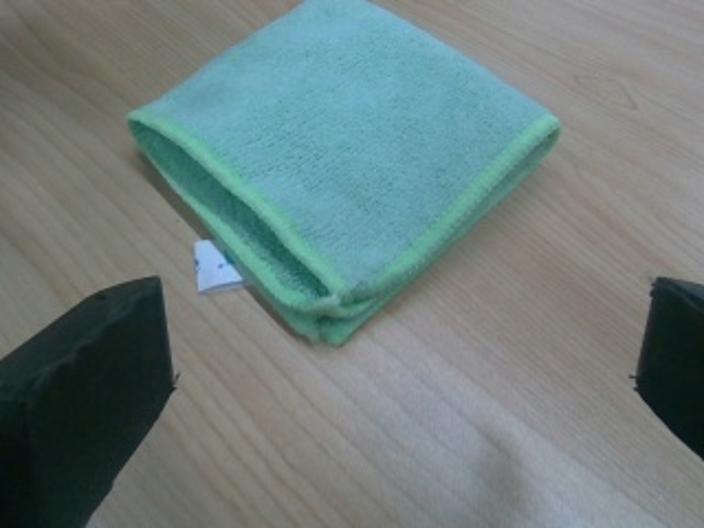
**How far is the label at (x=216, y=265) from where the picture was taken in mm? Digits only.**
173

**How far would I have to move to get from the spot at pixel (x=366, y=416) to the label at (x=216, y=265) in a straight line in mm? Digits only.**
75

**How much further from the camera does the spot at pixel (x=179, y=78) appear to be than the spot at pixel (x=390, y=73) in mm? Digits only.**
44

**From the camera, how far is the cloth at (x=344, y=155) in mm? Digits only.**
172

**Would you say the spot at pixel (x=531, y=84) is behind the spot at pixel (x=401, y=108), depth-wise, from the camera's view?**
yes

